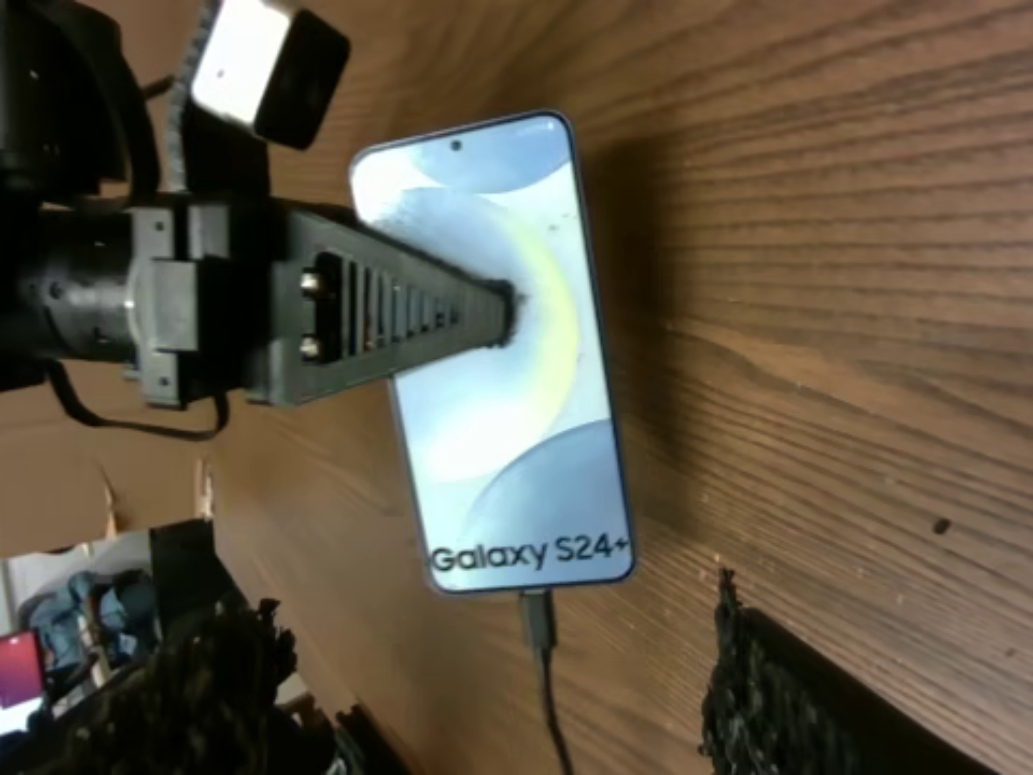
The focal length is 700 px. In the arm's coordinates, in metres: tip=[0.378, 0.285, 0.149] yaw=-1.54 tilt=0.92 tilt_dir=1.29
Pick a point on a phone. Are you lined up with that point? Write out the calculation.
Phone: at (468, 192)
Going straight down, the gripper lands at: (948, 449)
Gap right in the picture ≈ -0.123 m
Gap up in the picture ≈ 0.072 m
Picture right, in the arm's axes = (cos(yaw), sin(yaw)) = (cos(-1.54), sin(-1.54)) = (0.031, -1.000)
Picture up, in the arm's axes = (-sin(yaw), cos(yaw)) = (1.000, 0.031)
Move = gap right × picture right + gap up × picture up = -0.123 × (0.031, -1.000) + 0.072 × (1.000, 0.031) = (0.068, 0.125) m
New position = tip + move = (0.378, 0.285) + (0.068, 0.125) = (0.446, 0.410) m
Distance to move = √(0.068² + 0.125²) = 0.142 m
Lined up (within 0.02 m)? 0.142 ≥ 0.02, so no
